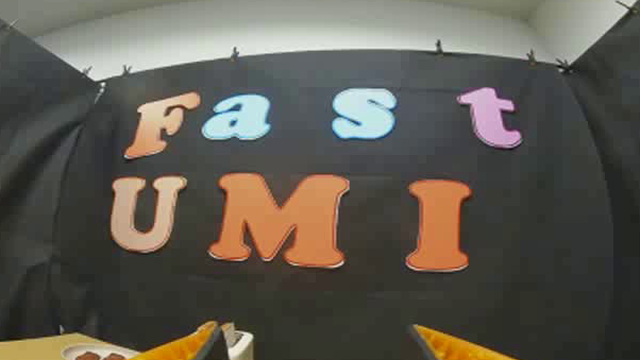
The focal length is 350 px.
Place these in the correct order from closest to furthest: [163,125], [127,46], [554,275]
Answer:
1. [554,275]
2. [163,125]
3. [127,46]

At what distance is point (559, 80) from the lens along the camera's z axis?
3.313 ft

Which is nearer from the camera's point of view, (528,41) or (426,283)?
(426,283)

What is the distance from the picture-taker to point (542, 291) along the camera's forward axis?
77.6 cm

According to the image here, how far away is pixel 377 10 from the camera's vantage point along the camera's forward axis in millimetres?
1921

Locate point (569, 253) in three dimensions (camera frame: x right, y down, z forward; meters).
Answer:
(0.724, 0.220, 0.796)

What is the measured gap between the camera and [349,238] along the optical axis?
90.8 cm

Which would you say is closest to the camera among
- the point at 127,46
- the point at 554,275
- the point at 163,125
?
the point at 554,275

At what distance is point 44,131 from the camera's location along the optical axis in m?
0.935

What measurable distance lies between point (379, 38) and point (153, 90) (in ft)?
4.103

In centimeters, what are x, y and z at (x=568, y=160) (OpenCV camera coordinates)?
(78.0, -9.1, 89.4)

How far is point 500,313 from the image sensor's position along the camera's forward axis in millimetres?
778

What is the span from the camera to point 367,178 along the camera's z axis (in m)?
0.961

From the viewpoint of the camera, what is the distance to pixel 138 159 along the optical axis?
109.0 cm

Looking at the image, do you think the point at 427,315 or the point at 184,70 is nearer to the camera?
the point at 427,315

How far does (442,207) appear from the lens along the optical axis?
0.906m

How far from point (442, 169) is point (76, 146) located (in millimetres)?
1269

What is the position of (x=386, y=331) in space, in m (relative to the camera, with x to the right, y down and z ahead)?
(0.176, 0.446, 0.807)

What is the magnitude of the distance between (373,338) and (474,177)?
577 millimetres

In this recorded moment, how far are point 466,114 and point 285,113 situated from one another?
0.564 m

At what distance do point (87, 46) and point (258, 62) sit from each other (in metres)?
1.547

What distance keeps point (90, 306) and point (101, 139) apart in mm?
697
